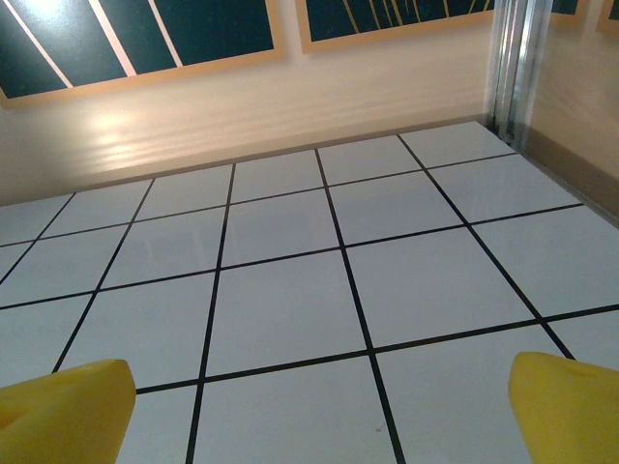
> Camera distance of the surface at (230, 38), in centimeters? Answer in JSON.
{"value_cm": 41.8}
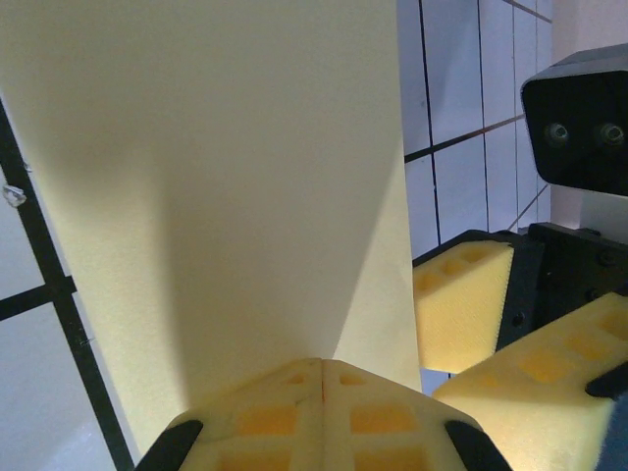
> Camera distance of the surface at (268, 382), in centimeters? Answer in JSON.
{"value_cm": 7.8}
